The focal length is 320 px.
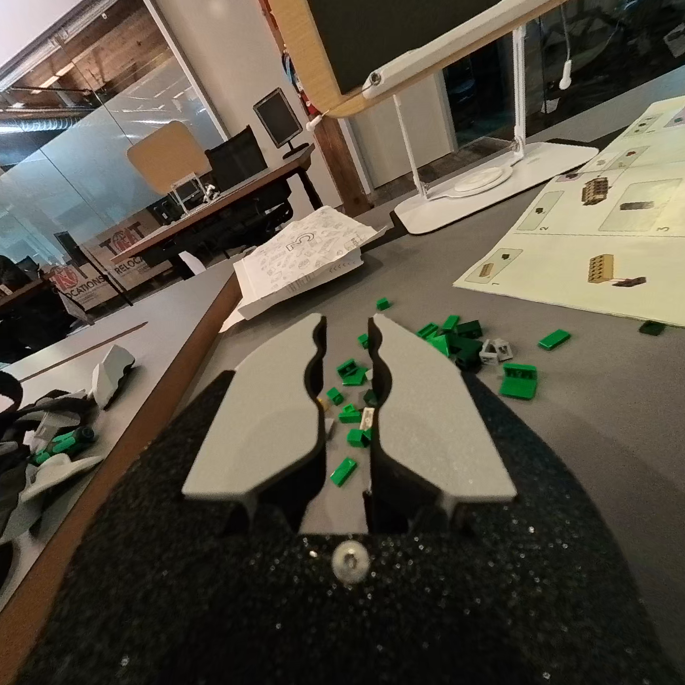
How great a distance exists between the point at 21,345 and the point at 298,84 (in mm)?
3169

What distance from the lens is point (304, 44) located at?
1.151ft

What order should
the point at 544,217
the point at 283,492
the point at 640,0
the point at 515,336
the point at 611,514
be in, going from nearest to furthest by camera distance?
the point at 283,492 → the point at 611,514 → the point at 515,336 → the point at 544,217 → the point at 640,0

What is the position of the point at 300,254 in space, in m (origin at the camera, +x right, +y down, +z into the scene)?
(-0.049, -0.109, 0.393)

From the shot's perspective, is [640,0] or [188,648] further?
[640,0]

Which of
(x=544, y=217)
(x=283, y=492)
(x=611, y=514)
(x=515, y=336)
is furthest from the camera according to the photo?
(x=544, y=217)

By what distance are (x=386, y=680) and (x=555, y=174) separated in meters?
0.462

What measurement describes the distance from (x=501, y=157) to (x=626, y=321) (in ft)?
1.319

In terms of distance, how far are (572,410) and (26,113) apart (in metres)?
5.148

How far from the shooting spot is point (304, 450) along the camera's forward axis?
2.82 inches

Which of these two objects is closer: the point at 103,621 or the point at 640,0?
the point at 103,621

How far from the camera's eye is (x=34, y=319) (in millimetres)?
2584

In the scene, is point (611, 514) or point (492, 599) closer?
point (492, 599)

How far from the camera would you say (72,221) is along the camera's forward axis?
3888mm

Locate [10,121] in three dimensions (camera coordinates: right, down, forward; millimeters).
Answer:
(-3402, -2282, 3332)

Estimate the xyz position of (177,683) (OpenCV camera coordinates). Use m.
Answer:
(-0.020, 0.041, 0.039)

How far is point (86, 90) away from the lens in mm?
3161

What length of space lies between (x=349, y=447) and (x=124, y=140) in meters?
4.506

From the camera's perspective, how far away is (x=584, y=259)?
0.234 m

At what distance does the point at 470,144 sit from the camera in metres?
3.298

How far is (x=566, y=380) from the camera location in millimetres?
170

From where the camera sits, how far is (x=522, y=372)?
7.02 inches

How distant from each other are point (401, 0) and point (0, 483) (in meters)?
0.553
